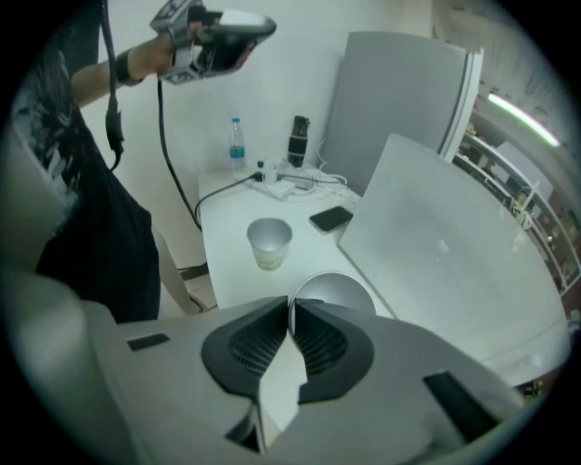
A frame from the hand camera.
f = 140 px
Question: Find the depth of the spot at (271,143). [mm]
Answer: 619 mm

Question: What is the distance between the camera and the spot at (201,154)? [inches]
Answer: 19.3 in

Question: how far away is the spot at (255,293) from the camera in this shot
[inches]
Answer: 8.7 in

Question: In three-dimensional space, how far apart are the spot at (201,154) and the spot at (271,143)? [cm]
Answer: 33.5 cm

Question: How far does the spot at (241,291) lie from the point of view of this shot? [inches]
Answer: 8.7 in

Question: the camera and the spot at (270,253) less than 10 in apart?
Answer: yep

